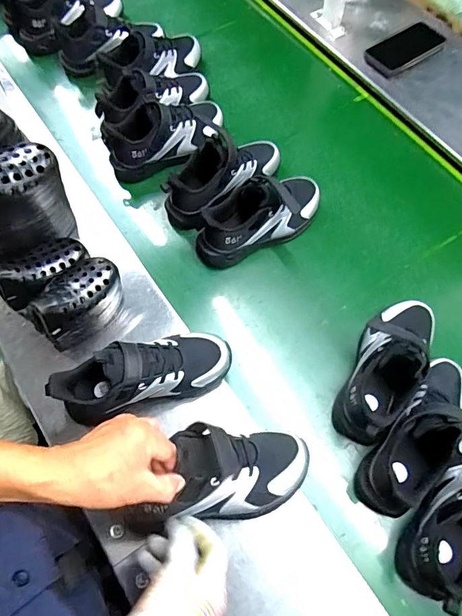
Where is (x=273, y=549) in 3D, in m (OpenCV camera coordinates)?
(0.050, 0.289, 0.496)

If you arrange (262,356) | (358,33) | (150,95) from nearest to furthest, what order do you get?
(262,356)
(150,95)
(358,33)

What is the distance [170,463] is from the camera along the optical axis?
42.6 centimetres

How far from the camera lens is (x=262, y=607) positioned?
0.476 meters

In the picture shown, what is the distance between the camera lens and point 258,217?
61.9cm

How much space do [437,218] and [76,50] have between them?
0.753m

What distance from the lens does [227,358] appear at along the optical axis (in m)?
0.556

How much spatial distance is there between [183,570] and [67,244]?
443 mm

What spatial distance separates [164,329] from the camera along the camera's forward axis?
62.2 centimetres

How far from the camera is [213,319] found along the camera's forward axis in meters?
0.667

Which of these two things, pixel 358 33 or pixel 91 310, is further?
pixel 358 33

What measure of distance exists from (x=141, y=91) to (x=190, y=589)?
71.8 centimetres

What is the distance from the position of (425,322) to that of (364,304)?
93 millimetres

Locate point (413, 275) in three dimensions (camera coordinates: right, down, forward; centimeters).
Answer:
(29.4, -5.1, 66.6)

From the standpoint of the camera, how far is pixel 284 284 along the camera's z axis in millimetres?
668

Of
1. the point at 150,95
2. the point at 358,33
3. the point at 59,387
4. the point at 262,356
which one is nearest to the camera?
the point at 59,387

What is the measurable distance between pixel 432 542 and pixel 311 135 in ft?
2.238

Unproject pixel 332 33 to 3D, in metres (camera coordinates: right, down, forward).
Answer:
(0.209, -0.565, 0.853)

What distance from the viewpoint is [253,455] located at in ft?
1.557

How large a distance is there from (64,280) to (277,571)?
44.3 centimetres

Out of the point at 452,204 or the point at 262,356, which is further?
the point at 452,204

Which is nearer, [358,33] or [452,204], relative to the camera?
[452,204]

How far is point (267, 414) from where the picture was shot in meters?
0.601
